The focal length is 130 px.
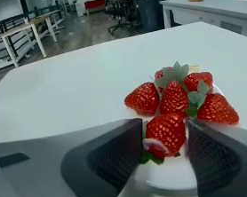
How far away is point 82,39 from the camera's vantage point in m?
3.011

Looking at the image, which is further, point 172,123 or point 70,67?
point 70,67

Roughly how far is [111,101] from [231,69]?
0.614 feet

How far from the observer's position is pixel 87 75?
0.252 m

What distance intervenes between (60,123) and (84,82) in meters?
0.080

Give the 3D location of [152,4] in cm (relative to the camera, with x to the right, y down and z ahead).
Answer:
(27.5, -100.7, 120.5)

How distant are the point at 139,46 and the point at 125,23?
3120 mm

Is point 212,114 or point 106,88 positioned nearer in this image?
point 212,114

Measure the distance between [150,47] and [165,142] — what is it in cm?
22.9

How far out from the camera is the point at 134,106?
14.0cm

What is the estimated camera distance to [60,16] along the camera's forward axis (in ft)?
16.911

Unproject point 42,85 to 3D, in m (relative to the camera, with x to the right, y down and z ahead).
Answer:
(-0.160, -0.017, 0.264)

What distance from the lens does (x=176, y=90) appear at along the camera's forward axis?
0.121m

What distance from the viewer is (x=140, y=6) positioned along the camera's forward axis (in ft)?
4.178

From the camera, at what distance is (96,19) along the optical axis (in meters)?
4.446

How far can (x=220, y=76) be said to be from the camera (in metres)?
0.163

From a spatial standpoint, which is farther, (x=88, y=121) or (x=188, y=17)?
(x=188, y=17)

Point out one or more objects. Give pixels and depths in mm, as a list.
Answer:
- red strawberry (164, 136): 101 mm
- white plate (170, 176): 110 mm
